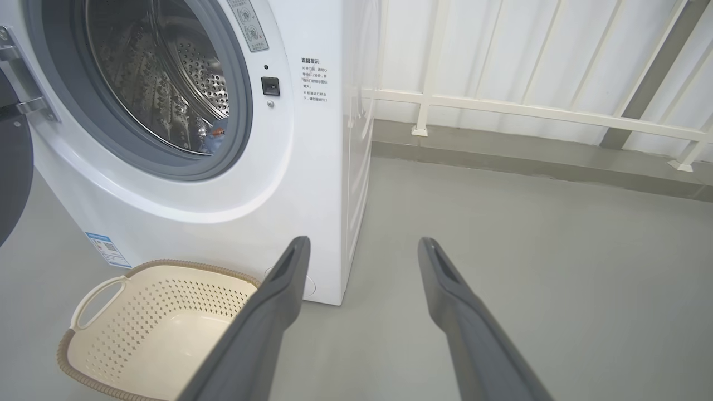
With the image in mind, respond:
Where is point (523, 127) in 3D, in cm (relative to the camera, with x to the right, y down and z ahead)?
(71.2, -30.3, 111.0)

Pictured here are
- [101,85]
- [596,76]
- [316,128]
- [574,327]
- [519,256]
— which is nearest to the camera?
[316,128]

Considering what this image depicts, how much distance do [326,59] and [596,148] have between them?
1293 mm

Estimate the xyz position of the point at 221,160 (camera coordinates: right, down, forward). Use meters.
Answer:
(-0.194, -0.059, 0.404)

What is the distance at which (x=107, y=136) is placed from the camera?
16.41 inches

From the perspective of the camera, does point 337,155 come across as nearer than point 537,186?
Yes

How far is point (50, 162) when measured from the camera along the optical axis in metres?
0.445

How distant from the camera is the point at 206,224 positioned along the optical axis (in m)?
0.470

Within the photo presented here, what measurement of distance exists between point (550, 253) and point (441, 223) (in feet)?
0.927

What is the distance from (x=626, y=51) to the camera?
0.855m

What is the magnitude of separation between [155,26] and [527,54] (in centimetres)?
110.6

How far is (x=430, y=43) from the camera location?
940 mm

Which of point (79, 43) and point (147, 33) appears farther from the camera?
point (147, 33)

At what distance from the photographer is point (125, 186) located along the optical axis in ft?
1.551

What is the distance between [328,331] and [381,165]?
0.652m

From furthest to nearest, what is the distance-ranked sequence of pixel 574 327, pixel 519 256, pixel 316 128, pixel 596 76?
pixel 596 76, pixel 519 256, pixel 574 327, pixel 316 128

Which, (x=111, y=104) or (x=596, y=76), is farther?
(x=596, y=76)

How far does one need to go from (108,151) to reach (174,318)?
0.342 metres

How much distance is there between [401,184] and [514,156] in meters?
0.457

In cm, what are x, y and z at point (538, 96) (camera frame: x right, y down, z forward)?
(69.8, -39.2, 99.3)

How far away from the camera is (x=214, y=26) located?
0.293m

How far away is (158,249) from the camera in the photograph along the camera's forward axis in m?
0.543

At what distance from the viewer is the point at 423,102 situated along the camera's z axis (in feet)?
3.298
